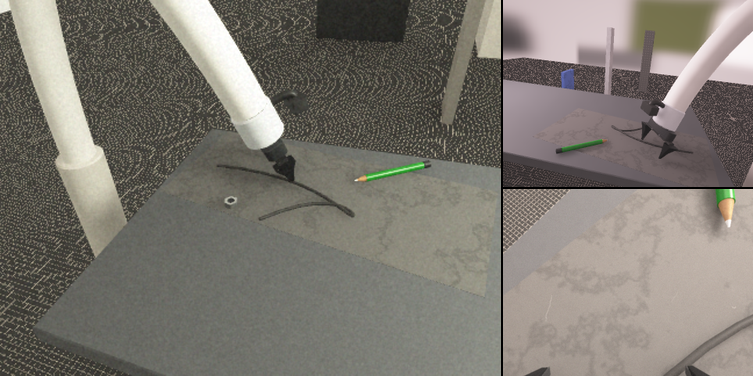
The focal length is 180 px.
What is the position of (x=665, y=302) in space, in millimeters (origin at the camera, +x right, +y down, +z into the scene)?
(26, 14, 121)

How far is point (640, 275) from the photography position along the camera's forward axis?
0.126m

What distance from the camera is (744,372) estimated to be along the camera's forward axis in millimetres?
109

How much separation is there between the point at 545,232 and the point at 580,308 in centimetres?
6.3

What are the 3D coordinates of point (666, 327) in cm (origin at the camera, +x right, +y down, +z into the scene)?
(2.6, 3.0, 11.6)

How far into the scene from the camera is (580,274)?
126 mm

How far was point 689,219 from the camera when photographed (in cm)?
13.8

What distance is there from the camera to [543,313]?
0.389ft

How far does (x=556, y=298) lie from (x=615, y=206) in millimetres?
83

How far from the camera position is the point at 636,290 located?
0.123m

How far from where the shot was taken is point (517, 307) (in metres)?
0.119

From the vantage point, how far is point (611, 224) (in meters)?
0.136

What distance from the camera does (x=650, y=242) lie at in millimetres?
133

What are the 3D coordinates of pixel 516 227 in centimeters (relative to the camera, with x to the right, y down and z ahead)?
(-50.9, -25.0, 84.6)
